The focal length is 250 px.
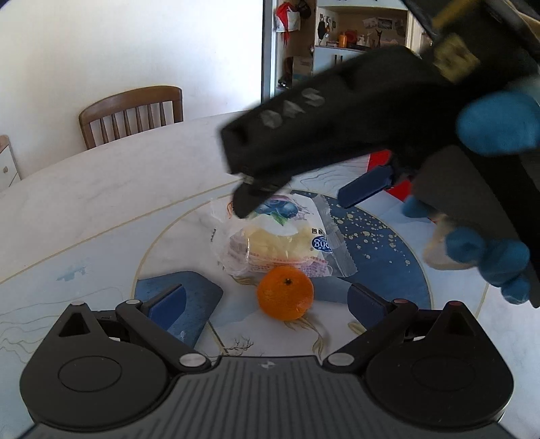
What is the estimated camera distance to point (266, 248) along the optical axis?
0.17 metres

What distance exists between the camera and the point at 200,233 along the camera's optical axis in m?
0.23

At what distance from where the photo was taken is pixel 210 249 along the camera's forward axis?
21.8 cm

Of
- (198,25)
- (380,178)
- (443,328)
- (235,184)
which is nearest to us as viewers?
(443,328)

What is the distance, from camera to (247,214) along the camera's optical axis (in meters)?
0.15

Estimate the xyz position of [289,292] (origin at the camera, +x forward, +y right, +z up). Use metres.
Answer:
(0.153, 0.014, -0.041)

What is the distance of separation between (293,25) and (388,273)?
3.18m

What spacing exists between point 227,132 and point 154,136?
425mm

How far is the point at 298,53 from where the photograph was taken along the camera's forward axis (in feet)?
8.11

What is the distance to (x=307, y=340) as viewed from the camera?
0.502 ft

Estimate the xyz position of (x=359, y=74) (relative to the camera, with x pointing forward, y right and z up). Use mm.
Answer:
(73, 32, 53)

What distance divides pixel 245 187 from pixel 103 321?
9.6 centimetres

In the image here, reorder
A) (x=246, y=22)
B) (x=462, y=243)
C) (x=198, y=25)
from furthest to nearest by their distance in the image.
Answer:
(x=246, y=22)
(x=198, y=25)
(x=462, y=243)

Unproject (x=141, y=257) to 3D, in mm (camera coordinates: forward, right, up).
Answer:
(205, -112, -29)

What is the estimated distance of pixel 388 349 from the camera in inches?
2.40

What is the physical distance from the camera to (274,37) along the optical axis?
2417 mm

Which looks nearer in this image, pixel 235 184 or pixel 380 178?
pixel 380 178

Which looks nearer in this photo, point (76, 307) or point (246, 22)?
point (76, 307)

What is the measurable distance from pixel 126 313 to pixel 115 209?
224 mm

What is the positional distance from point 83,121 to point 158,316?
1.05 m

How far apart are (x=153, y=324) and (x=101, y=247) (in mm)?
185

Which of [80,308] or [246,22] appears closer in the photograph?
[80,308]

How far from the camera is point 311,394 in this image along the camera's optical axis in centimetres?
4.8
